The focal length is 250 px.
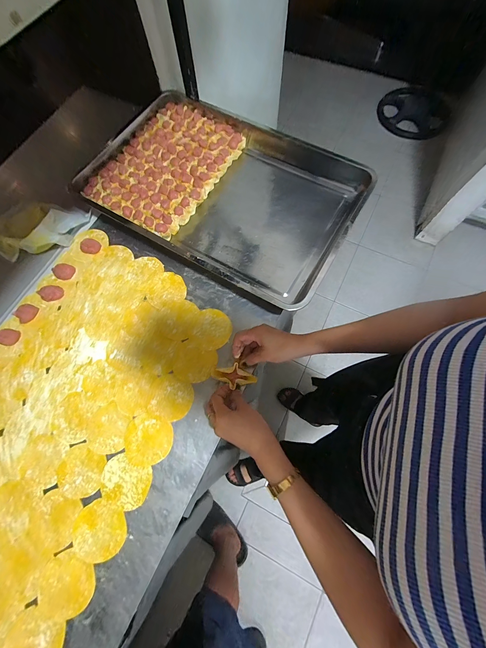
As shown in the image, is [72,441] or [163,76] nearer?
[72,441]

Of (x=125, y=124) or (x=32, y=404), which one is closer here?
(x=32, y=404)

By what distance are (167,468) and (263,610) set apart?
106.3cm

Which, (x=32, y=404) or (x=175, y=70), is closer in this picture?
(x=32, y=404)

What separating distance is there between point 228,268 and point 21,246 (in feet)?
1.40

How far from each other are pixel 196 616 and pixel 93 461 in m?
0.58

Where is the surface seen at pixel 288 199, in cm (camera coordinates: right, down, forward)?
(10.8, -29.5, 59.8)

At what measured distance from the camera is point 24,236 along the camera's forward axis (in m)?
0.52

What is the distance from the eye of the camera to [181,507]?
15.88 inches

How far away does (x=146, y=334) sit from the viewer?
19.46 inches

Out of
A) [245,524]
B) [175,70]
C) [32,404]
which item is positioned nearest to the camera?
[32,404]

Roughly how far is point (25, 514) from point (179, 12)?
1.00 meters

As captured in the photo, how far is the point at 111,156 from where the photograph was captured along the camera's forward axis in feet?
1.98

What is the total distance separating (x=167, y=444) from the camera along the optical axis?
0.43 m

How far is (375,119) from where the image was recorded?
1804 mm

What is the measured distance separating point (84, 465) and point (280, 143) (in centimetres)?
77.1

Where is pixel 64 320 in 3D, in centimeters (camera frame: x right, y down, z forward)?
(-35.6, -0.7, 50.6)

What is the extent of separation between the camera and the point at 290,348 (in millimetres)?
414

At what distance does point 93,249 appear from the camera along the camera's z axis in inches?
21.53

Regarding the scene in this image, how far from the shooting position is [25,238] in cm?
51.1

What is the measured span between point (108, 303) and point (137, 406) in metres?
0.22

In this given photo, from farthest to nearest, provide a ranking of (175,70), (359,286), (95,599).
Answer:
(359,286), (175,70), (95,599)

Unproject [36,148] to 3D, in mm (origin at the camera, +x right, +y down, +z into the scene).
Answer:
(-582, -494, 714)
